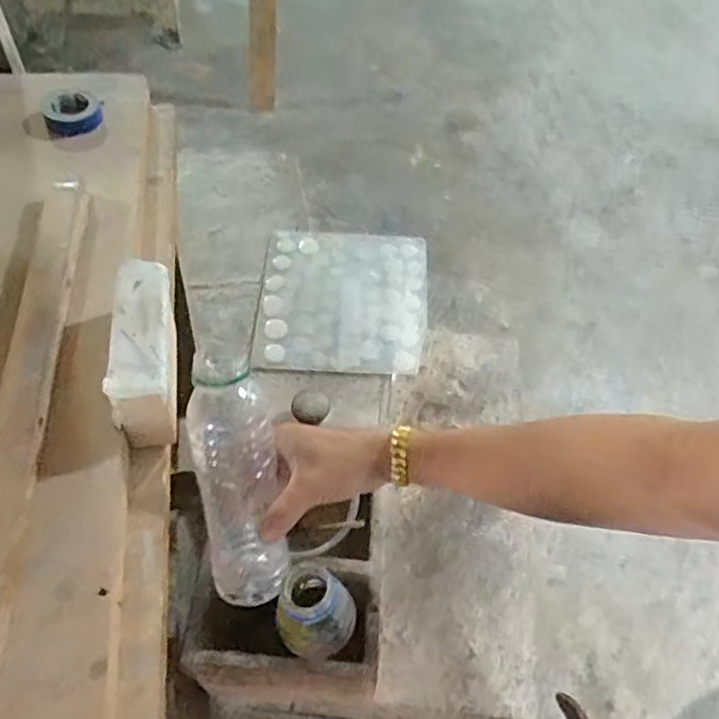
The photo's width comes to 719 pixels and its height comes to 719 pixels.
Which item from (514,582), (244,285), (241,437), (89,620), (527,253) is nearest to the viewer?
(89,620)

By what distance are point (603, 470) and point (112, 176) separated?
52.0cm

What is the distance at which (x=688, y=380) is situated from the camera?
5.677 feet

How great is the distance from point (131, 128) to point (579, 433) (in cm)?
53.4

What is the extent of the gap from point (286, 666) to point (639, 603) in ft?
3.147

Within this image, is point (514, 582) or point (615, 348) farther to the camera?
point (615, 348)

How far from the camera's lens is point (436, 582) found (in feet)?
2.333

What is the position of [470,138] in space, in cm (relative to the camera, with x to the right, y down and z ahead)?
(34.9, -69.5, 204.3)

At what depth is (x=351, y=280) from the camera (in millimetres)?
749

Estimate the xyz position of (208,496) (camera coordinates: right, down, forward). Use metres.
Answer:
(-0.113, 0.102, 0.485)

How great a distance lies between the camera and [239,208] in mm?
1817

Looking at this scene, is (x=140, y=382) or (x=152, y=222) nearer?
(x=140, y=382)

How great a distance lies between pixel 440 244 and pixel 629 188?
58.2 centimetres

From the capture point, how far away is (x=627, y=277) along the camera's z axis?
174.8 centimetres

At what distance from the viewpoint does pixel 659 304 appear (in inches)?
68.16

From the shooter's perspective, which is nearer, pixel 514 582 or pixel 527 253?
pixel 514 582

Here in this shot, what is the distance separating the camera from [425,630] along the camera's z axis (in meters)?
0.687

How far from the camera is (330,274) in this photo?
0.757 metres

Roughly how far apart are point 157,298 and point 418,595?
43.3 centimetres

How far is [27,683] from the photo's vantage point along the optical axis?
366 millimetres

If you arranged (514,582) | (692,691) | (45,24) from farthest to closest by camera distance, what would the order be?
(45,24), (692,691), (514,582)

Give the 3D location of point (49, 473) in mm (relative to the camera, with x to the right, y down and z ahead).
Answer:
(-206, 76, 432)

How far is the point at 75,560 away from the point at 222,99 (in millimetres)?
2021
